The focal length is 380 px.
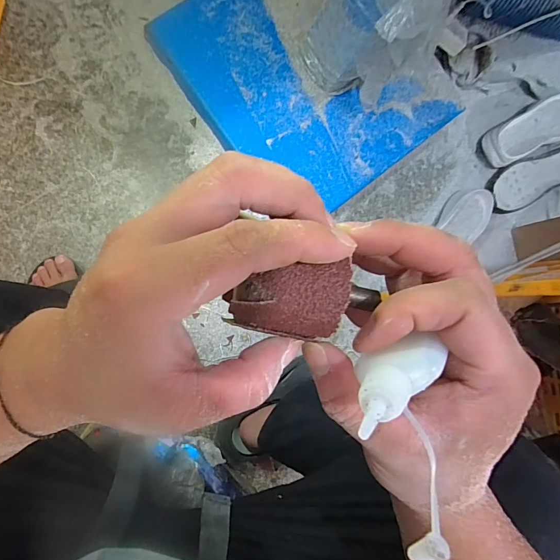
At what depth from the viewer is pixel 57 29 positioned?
0.719m

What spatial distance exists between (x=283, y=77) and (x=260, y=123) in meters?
0.108

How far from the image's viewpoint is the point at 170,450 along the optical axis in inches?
21.19

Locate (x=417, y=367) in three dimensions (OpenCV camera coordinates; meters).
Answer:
(0.048, 0.033, 0.145)

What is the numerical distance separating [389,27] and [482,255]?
622mm

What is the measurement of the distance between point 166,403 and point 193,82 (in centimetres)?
78.0

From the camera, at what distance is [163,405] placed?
0.420ft

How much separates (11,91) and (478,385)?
0.884 metres

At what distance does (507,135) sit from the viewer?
0.979 m

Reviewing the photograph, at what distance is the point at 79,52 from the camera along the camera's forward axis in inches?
28.73

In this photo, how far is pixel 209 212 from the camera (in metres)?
0.132

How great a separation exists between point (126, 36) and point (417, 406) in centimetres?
88.0

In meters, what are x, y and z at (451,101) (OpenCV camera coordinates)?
(0.362, -0.384, 0.938)

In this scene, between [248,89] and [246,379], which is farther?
[248,89]

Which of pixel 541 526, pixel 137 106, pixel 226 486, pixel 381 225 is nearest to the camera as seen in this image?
pixel 381 225

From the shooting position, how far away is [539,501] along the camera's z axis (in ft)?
1.155

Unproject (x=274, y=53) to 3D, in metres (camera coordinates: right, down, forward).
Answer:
(-0.023, -0.446, 0.805)

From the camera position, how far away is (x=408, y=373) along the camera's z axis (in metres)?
0.143

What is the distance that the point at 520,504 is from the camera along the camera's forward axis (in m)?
0.349

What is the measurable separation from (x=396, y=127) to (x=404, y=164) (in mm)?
92

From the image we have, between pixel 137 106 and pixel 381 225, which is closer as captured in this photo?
pixel 381 225

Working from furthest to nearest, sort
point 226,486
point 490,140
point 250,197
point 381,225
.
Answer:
point 490,140
point 226,486
point 381,225
point 250,197
